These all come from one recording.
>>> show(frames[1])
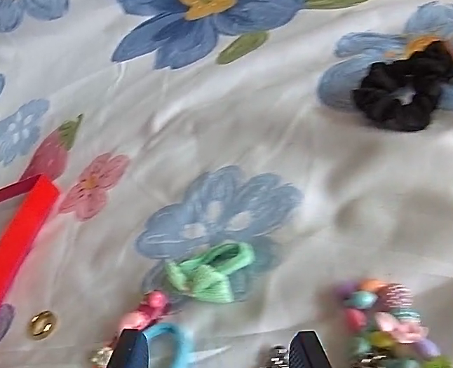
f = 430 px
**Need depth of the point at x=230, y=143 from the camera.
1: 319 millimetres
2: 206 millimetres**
1

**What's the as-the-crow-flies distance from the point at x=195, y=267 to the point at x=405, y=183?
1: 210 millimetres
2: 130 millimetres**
2

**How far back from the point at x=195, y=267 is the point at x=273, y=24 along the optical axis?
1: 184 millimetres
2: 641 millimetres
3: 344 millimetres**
1

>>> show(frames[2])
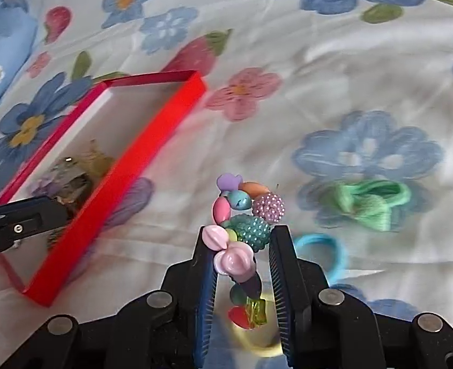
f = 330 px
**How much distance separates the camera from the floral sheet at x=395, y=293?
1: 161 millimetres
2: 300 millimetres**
1

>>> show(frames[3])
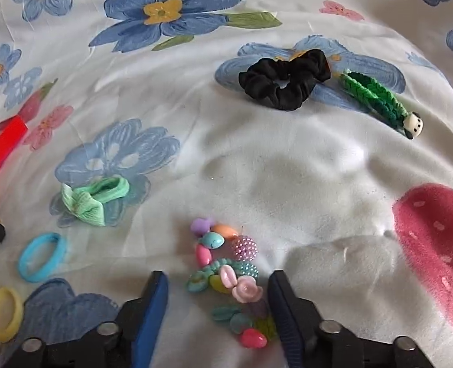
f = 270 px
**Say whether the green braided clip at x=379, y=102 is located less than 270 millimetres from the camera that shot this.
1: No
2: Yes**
2

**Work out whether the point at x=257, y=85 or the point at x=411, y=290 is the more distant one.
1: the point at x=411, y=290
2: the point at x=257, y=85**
2

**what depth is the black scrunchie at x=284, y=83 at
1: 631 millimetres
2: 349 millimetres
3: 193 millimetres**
3

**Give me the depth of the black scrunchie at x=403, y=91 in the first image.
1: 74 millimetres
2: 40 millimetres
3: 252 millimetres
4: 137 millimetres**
3

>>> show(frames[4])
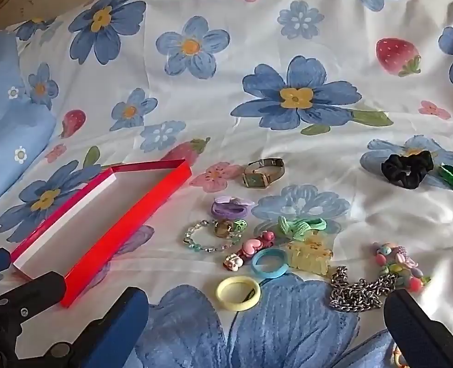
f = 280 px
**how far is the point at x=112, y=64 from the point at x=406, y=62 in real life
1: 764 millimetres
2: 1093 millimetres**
1

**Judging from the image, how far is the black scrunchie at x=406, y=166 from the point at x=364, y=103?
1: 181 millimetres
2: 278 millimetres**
2

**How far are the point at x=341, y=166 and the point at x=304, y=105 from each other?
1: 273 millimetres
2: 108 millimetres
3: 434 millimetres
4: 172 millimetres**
1

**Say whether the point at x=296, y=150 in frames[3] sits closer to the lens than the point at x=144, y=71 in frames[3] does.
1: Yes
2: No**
1

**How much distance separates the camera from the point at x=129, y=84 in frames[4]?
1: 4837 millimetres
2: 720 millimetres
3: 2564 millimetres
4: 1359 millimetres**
2

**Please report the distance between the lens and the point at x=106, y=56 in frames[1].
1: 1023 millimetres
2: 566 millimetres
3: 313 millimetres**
2

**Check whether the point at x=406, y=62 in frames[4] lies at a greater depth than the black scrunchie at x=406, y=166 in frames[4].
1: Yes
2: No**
1

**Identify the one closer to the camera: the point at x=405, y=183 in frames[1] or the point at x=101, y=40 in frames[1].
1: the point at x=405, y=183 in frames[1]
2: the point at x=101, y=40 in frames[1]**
1

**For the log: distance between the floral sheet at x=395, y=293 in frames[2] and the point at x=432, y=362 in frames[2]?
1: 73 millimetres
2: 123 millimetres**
2

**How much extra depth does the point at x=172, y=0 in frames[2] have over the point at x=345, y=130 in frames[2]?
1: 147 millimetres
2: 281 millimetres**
2

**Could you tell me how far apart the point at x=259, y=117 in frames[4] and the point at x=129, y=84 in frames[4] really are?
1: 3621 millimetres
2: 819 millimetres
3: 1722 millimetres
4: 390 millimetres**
4

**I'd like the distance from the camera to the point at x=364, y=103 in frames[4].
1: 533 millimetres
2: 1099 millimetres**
1

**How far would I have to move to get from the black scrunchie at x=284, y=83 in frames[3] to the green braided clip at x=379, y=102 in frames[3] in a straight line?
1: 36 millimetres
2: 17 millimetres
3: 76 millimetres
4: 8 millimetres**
3

